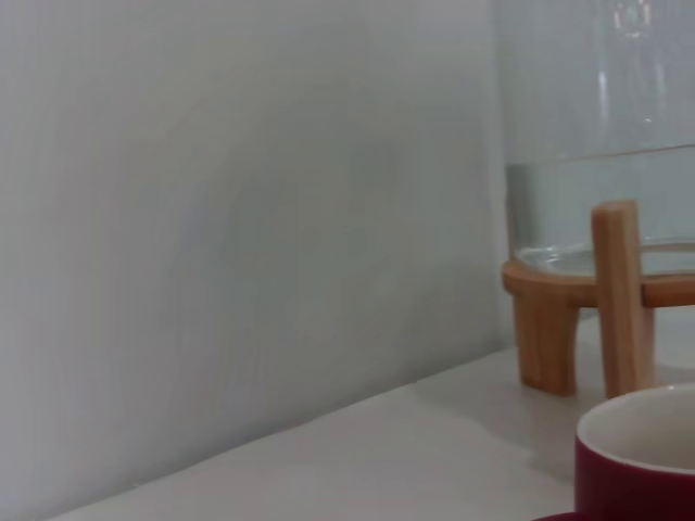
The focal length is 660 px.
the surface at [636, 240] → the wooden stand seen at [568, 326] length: 13.6 cm.
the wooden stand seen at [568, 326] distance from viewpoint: 43.6 cm.
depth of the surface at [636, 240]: 31.1 cm.
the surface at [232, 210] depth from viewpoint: 44.3 cm.
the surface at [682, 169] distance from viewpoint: 32.1 cm.
